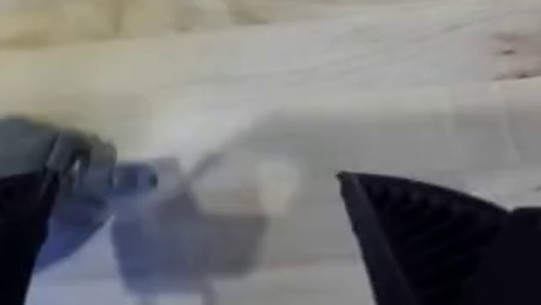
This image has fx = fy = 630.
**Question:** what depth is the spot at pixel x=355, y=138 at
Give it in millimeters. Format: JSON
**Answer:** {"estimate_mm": 356}

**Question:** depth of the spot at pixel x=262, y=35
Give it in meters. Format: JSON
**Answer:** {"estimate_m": 0.357}

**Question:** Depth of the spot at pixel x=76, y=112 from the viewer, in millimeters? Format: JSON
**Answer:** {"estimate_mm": 350}

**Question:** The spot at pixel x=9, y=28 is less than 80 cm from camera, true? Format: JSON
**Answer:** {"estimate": true}

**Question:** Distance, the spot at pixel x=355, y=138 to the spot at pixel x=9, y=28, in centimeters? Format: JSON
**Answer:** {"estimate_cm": 20.9}

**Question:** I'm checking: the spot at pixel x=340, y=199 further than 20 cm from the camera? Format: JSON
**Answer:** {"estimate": true}

